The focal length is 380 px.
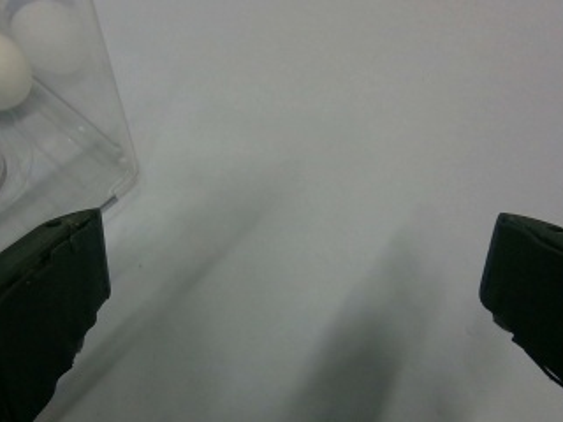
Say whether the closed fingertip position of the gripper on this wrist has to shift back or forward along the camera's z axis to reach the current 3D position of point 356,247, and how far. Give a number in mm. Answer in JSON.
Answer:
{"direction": "forward", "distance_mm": 20}

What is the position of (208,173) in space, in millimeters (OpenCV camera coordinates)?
(-27, -14, 138)

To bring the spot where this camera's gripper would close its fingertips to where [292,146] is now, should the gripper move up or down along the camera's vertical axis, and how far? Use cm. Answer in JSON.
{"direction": "up", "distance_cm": 3.3}

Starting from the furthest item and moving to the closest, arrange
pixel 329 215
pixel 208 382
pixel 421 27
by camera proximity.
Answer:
1. pixel 421 27
2. pixel 329 215
3. pixel 208 382

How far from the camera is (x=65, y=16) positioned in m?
0.166

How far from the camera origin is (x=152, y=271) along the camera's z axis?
0.117 m

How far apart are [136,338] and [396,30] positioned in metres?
0.187

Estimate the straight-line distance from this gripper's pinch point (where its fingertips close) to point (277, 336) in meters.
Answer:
0.030

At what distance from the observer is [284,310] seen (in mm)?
119

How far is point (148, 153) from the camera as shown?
0.453ft

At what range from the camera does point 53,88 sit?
145 millimetres

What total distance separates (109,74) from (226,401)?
13.2cm

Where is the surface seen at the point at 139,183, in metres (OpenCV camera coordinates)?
(-0.050, -0.010, 0.132)

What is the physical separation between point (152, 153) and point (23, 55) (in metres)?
0.053

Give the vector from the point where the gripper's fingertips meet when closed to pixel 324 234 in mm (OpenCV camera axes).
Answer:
(12, 1, 20)

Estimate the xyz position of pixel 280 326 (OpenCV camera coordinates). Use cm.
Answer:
(0.0, 3.5, 11.6)

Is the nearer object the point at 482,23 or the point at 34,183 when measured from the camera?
the point at 34,183

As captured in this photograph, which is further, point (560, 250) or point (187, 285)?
point (187, 285)

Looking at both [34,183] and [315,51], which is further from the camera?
[315,51]

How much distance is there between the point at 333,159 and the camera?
0.495ft

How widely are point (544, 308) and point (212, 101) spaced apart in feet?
0.424

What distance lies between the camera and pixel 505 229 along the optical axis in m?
0.081

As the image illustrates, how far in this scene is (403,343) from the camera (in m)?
0.120

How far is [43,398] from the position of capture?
0.206ft

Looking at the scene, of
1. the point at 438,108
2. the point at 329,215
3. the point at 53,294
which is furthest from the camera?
the point at 438,108

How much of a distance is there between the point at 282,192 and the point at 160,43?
9.1 cm

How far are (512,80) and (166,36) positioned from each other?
168mm
